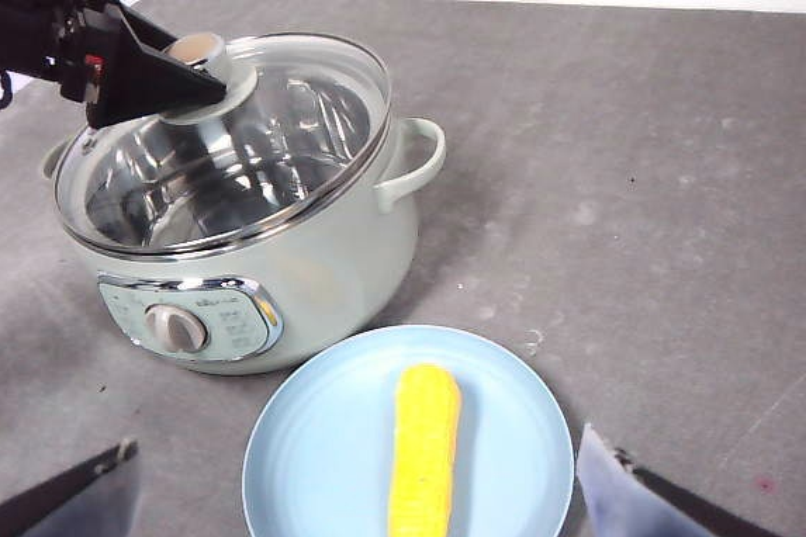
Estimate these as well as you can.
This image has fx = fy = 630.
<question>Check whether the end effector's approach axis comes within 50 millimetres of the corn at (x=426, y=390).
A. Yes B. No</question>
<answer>B</answer>
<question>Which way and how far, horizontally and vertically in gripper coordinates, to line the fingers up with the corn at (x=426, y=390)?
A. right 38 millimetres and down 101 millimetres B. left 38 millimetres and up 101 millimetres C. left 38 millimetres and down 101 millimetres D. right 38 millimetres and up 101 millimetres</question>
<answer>A</answer>
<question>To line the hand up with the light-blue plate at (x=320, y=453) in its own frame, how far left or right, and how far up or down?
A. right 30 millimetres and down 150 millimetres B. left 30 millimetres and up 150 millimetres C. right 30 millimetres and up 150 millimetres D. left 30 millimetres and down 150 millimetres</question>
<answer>D</answer>
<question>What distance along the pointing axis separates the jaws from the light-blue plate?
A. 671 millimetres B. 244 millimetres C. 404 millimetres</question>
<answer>B</answer>
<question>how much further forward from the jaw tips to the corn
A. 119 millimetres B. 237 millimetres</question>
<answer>B</answer>
